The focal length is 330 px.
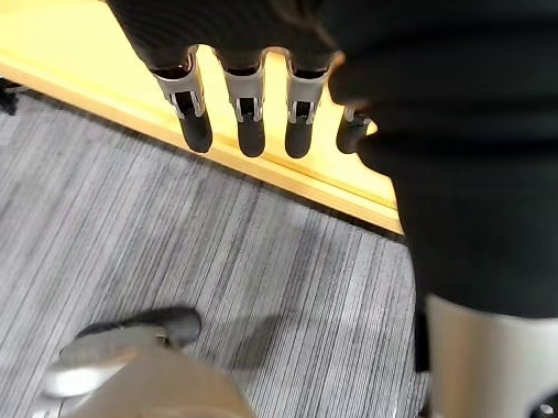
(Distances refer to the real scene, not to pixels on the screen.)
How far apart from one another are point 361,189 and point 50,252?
0.48m

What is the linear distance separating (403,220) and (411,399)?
0.59m

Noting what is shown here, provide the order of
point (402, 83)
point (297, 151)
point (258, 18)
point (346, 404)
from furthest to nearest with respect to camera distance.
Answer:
point (346, 404) → point (297, 151) → point (258, 18) → point (402, 83)

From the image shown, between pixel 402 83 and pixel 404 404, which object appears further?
pixel 404 404

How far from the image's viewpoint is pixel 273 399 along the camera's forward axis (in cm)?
51.1

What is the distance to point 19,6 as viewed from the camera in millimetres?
365

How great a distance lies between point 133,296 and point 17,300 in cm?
16.9

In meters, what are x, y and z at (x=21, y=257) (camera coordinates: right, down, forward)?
(-0.397, 0.075, 0.507)

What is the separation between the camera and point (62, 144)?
22.05 inches

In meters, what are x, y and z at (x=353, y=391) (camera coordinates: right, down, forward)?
(0.118, 0.285, 0.531)

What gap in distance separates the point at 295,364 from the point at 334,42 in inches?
21.17

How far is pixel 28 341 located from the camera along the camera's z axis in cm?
47.8

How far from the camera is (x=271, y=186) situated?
0.58 m

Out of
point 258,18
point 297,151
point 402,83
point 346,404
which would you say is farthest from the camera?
point 346,404

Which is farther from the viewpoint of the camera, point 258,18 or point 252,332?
point 252,332

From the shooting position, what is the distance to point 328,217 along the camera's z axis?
1.919 feet

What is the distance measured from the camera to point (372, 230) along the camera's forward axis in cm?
59.1

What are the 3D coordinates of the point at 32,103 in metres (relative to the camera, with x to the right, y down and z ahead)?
(-0.428, -0.183, 0.570)

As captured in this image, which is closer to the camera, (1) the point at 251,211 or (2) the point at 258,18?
(2) the point at 258,18

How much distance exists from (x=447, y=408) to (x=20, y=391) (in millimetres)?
600

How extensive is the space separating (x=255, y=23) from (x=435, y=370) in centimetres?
8.3

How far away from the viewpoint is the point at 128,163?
0.56 metres

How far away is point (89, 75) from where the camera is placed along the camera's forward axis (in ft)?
1.16
